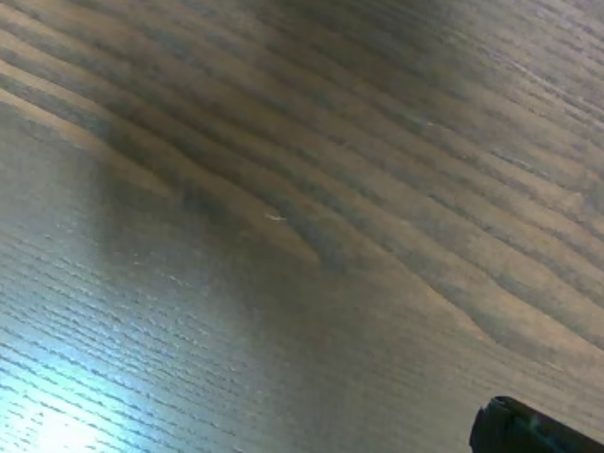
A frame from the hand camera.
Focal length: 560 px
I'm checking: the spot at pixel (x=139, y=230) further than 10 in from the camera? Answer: no
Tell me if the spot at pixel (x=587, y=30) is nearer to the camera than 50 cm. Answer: yes
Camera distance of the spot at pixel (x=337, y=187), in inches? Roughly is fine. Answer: Roughly 9 in from the viewpoint.
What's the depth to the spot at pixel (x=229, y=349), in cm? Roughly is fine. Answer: About 21 cm from the camera.
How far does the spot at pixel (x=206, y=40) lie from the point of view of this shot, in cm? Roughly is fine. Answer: Maybe 22 cm.
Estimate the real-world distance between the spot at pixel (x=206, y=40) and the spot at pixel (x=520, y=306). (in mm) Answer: I get 166 mm.
